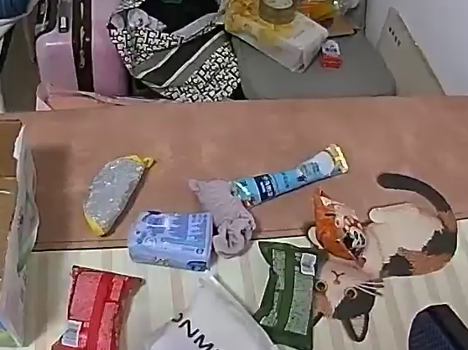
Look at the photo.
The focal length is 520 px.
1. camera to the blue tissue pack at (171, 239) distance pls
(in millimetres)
It's 603 mm away.
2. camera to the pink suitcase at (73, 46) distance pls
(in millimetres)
It's 1257 mm away.
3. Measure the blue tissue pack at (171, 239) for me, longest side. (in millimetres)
98 mm, roughly.
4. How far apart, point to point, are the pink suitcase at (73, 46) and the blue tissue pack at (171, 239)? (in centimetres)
Straight line: 80.4 cm.
